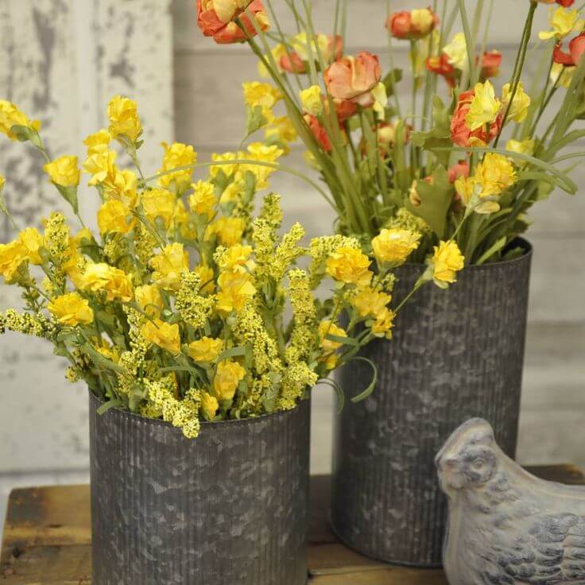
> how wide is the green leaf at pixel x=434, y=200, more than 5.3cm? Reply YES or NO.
NO
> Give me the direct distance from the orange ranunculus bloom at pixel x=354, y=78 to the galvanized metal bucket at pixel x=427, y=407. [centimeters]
25.2cm
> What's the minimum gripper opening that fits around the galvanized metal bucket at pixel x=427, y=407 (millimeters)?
142mm
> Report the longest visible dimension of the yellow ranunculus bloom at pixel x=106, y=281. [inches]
1.3in
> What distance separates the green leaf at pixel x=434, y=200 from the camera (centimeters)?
105.8cm
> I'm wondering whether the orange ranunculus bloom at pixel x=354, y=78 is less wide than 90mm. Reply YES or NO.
YES
